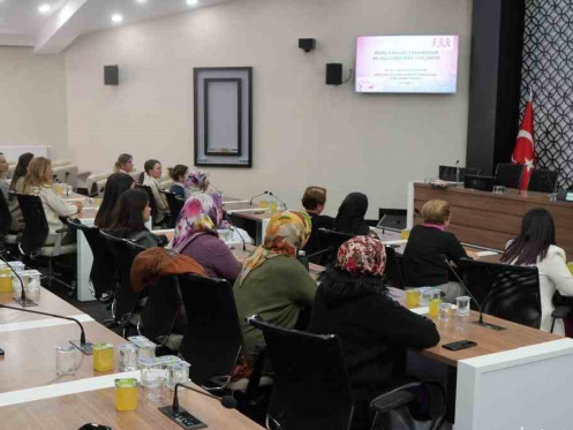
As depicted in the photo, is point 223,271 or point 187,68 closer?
point 223,271

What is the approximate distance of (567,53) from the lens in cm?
986

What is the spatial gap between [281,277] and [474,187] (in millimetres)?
6166

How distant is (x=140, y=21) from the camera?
1297 cm

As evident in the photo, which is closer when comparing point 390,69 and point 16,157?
point 390,69

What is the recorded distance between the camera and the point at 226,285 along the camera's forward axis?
339 cm

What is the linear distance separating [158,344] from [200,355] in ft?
1.66

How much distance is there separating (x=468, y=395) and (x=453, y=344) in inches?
9.9

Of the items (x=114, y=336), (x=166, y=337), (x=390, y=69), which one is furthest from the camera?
(x=390, y=69)

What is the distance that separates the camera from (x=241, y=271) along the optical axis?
150 inches

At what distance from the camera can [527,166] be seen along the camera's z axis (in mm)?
9846

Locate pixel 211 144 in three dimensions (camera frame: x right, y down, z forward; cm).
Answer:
(-122, -114, 1249)

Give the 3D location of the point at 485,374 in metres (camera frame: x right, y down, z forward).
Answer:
(0.79, 0.63, 3.14)

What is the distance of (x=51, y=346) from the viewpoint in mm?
3121

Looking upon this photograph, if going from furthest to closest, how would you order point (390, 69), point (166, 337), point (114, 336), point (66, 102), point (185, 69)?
1. point (66, 102)
2. point (185, 69)
3. point (390, 69)
4. point (166, 337)
5. point (114, 336)

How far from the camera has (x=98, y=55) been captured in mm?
13762

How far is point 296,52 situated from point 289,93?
614 millimetres

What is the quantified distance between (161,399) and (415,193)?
7.61 metres

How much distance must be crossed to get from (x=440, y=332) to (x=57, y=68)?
13.3 meters

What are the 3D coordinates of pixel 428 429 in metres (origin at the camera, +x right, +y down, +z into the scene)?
(0.55, 0.84, 3.08)

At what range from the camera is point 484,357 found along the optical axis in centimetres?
320

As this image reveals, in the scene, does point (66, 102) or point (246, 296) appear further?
point (66, 102)

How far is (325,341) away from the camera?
268 cm
